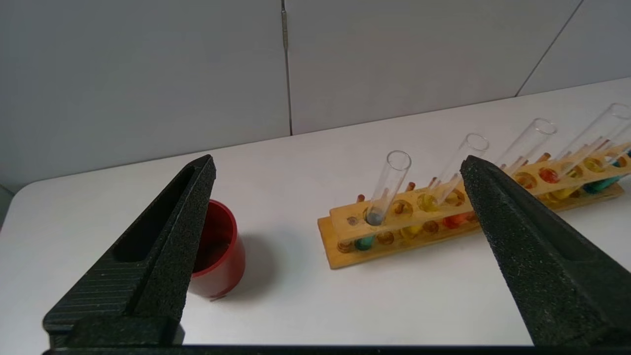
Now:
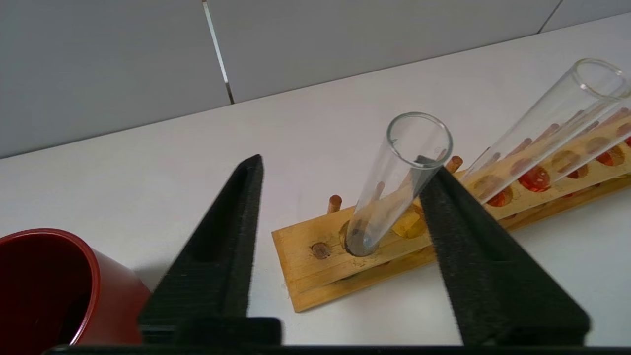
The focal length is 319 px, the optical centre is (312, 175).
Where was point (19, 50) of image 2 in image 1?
[180, 99]
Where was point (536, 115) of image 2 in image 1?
[456, 155]
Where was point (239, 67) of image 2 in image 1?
[300, 112]
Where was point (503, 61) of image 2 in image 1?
[486, 115]
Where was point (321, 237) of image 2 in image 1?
[353, 214]
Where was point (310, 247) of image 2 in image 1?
[347, 219]
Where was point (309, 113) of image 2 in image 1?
[344, 145]
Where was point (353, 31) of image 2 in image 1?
[377, 93]
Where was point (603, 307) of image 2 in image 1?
hidden
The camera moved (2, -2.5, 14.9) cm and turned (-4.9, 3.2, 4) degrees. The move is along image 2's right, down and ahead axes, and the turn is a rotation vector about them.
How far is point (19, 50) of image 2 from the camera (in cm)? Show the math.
In image 1: (180, 99)
Lens distortion: small
With the camera's turn undone = (180, 99) rotated by (4.9, -3.2, -4) degrees = (149, 78)
Disparity in x = 149 - 19 = 130 px
Pixels from centre = 149 - 312 = -163 px
Depth = (focal length × move right - pixels from centre × move ahead) / disparity = (319 × 2 - (-163) × 14.9) / 130 = (638 - (-2428.7)) / 130 = 3066.7 / 130 = 23.6 cm
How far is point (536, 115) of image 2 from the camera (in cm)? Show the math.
In image 1: (456, 155)
Lens distortion: small
With the camera's turn undone = (456, 155) rotated by (4.9, -3.2, -4) degrees = (434, 119)
Disparity in x = 434 - 536 = -102 px
Pixels from centre = 434 - 312 = 122 px
Depth = (focal length × move right - pixels from centre × move ahead) / disparity = (319 × 2 - 122 × 14.9) / (-102) = (638 - 1817.8) / (-102) = -1179.8 / (-102) = 11.6 cm
